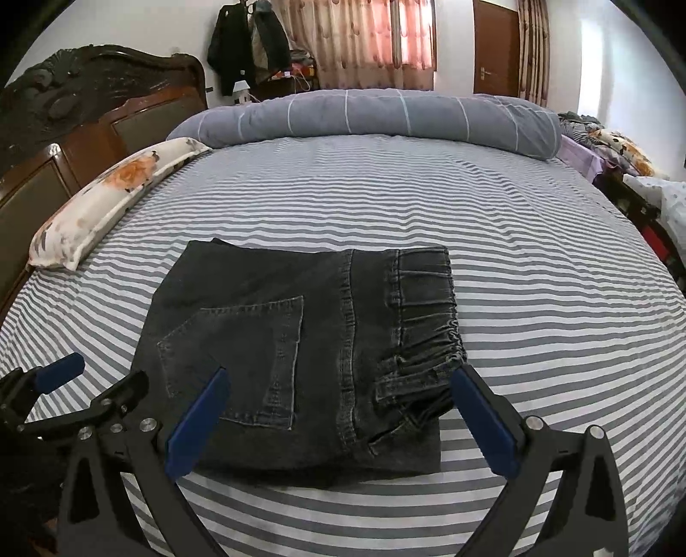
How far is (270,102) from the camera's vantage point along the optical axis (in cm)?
74.1

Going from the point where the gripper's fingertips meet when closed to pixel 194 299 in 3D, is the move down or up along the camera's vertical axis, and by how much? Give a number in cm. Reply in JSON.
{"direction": "up", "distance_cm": 2.7}

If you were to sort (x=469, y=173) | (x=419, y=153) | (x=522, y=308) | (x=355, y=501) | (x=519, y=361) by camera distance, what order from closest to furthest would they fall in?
(x=355, y=501) → (x=519, y=361) → (x=522, y=308) → (x=469, y=173) → (x=419, y=153)

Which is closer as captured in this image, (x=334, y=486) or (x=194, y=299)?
(x=334, y=486)

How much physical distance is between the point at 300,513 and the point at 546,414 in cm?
20.6

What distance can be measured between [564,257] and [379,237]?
0.293 m

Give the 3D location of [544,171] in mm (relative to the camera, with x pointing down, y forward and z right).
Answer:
(-374, 580, 640)

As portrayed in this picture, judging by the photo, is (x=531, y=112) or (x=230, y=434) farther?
(x=531, y=112)

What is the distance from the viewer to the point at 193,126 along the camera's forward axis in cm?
74.8

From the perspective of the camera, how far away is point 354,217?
360mm

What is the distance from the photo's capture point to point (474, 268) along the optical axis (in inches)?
10.99

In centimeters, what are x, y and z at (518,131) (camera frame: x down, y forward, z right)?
(-53.6, 61.7, 59.9)

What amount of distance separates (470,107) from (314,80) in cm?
265.9

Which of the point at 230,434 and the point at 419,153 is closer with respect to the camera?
the point at 230,434

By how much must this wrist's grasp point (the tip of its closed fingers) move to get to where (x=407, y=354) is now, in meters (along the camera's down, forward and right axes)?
(0.007, 0.043, 0.044)

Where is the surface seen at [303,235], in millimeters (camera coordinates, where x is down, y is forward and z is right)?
(-71, 334, -48)

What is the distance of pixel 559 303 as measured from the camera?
9.21 inches

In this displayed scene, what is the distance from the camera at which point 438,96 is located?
0.655 m

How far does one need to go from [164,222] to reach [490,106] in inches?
38.84

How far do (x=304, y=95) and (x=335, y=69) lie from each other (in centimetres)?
244.1

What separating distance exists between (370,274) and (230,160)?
2.068ft

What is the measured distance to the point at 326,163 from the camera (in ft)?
1.729

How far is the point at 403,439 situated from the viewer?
0.155m

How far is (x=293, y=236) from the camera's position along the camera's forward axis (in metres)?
0.335

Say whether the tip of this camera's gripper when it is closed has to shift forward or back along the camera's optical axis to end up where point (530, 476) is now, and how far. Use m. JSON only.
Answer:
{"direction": "back", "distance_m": 0.087}

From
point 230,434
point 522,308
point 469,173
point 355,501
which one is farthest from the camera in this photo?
point 469,173

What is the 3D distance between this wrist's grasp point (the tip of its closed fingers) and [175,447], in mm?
89
